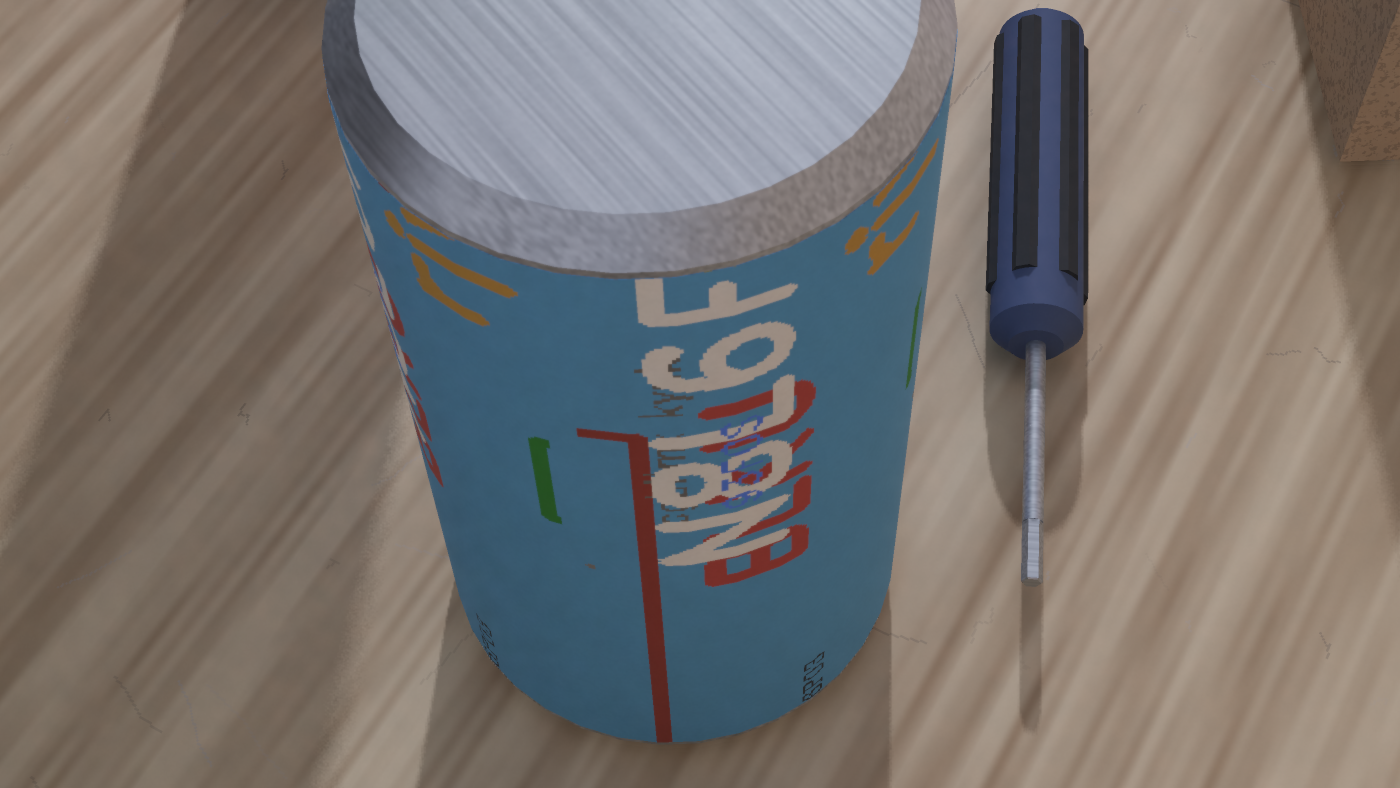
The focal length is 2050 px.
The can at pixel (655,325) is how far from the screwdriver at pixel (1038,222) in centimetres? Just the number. 13.8
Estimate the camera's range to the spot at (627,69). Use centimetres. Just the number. 20.4
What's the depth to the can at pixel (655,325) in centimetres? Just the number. 20.3
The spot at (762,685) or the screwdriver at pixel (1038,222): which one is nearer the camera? spot at (762,685)
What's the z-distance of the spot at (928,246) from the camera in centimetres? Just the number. 23.0
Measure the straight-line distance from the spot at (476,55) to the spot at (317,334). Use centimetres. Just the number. 13.9
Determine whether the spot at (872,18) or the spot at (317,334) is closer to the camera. spot at (872,18)
